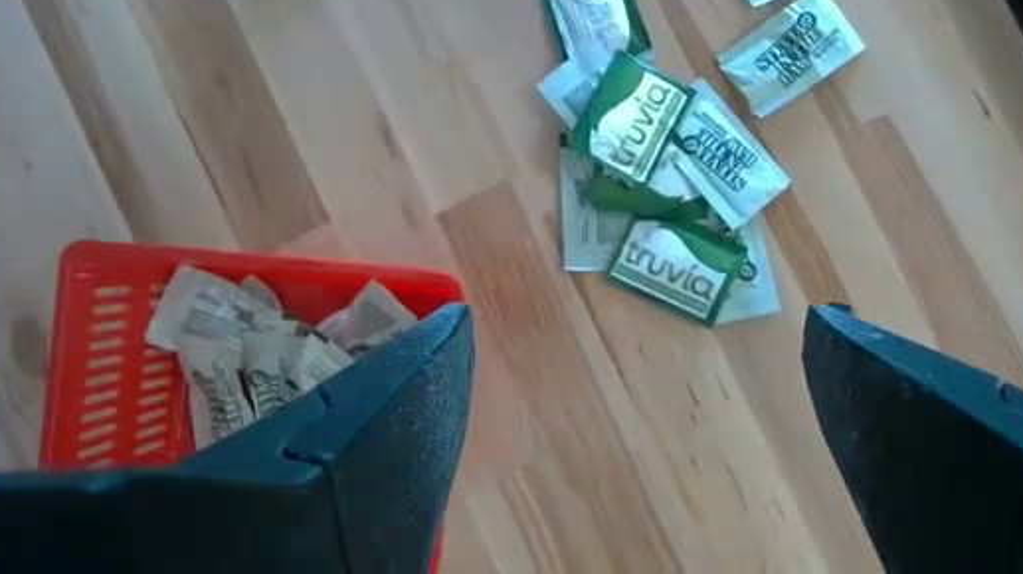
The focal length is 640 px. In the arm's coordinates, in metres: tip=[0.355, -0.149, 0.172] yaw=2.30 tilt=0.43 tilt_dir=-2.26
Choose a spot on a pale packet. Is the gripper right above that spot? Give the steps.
Pale packet: at (731, 169)
Going straight down, the gripper lands at: (634, 287)
Offset right in the image: about 0.043 m
Offset up in the image: about 0.053 m
Image right, in the arm's axes = (cos(yaw), sin(yaw)) = (cos(2.30), sin(2.30)) = (-0.666, 0.746)
Image up, in the arm's axes = (-sin(yaw), cos(yaw)) = (-0.746, -0.666)
Move = offset right * image right + offset up * image up = 0.043 * (-0.666, 0.746) + 0.053 * (-0.746, -0.666) = (-0.068, -0.003) m
Target = tip + move = (0.355, -0.149) + (-0.068, -0.003) = (0.287, -0.152) m
Distance to move = sqrt((-0.068)^2 + (-0.003)^2) = 0.068 m
Lined up (within 0.02 m)? 0.068 >= 0.02, so no
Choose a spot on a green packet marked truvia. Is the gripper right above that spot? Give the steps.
Green packet marked truvia: at (679, 264)
Going straight down, the gripper lands at: (634, 287)
Offset right in the image: about 0.020 m
Offset up in the image: about 0.010 m
Image right, in the arm's axes = (cos(yaw), sin(yaw)) = (cos(2.30), sin(2.30)) = (-0.666, 0.746)
Image up, in the arm's axes = (-sin(yaw), cos(yaw)) = (-0.746, -0.666)
Move = offset right * image right + offset up * image up = 0.020 * (-0.666, 0.746) + 0.010 * (-0.746, -0.666) = (-0.021, 0.008) m
Target = tip + move = (0.355, -0.149) + (-0.021, 0.008) = (0.334, -0.141) m
Distance to move = sqrt((-0.021)^2 + 0.008^2) = 0.022 m
Lined up (within 0.02 m)? 0.022 >= 0.02, so no
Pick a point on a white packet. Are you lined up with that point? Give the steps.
White packet: at (806, 42)
Going straight down, the gripper lands at: (634, 287)
Offset right in the image: about 0.076 m
Offset up in the image: about 0.109 m
Image right, in the arm's axes = (cos(yaw), sin(yaw)) = (cos(2.30), sin(2.30)) = (-0.666, 0.746)
Image up, in the arm's axes = (-sin(yaw), cos(yaw)) = (-0.746, -0.666)
Move = offset right * image right + offset up * image up = 0.076 * (-0.666, 0.746) + 0.109 * (-0.746, -0.666) = (-0.132, -0.016) m
Target = tip + move = (0.355, -0.149) + (-0.132, -0.016) = (0.223, -0.165) m
Distance to move = sqrt((-0.132)^2 + (-0.016)^2) = 0.133 m
Lined up (within 0.02 m)? 0.133 >= 0.02, so no
